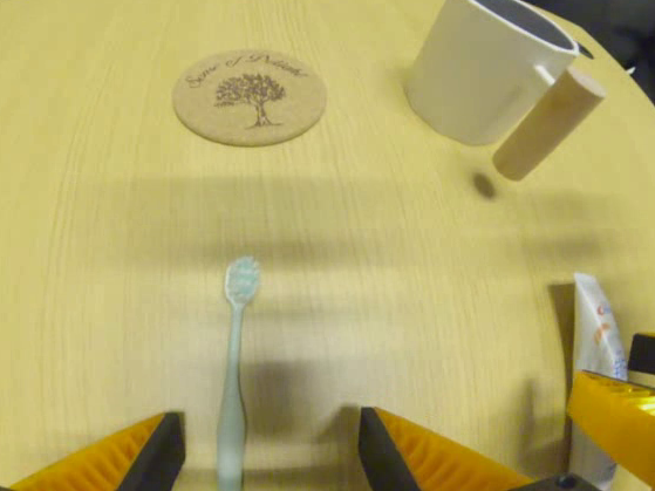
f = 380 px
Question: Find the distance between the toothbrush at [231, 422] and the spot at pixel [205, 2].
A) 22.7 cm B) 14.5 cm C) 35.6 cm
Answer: C

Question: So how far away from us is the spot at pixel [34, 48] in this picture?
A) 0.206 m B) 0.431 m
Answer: A

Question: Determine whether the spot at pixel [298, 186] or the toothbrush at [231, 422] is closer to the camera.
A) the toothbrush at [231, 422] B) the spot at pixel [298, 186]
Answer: A

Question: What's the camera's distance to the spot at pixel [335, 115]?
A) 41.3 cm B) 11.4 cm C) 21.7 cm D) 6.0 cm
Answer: C

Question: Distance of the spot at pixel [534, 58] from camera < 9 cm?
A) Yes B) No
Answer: B

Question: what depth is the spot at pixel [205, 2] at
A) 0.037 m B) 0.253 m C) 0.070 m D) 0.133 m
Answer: B

